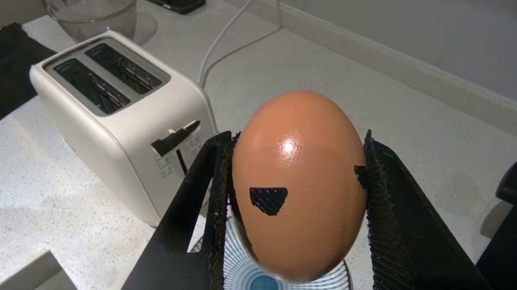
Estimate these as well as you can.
the egg measured length = 0.05 m.
sensor-to-white toaster distance = 0.37 m.
width of the egg in scene = 0.03 m.
measured depth of the egg = 0.10 m.
